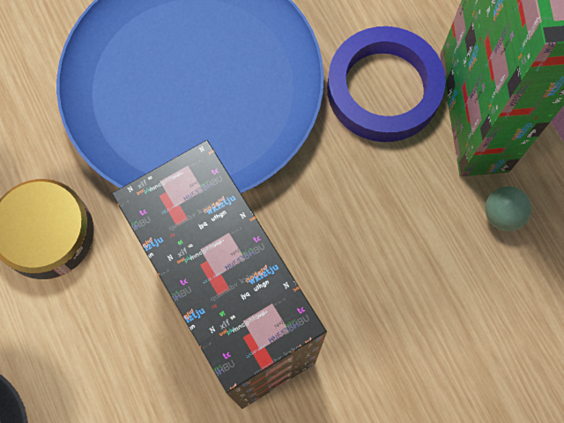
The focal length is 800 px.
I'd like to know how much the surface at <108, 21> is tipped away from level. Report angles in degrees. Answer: 34
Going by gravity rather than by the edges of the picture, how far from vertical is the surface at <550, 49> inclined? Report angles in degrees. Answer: 0
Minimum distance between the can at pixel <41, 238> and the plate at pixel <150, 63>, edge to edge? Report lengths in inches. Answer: 1.0
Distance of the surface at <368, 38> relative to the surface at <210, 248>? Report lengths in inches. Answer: 12.9
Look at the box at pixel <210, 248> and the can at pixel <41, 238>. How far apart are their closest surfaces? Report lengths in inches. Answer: 2.3
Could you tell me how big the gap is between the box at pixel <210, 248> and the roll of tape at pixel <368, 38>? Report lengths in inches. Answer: 5.6
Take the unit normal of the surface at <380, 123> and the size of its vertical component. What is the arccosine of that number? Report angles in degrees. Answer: 0
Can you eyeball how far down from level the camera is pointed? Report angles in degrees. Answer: 73
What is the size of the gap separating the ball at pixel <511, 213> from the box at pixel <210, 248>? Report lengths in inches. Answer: 7.7
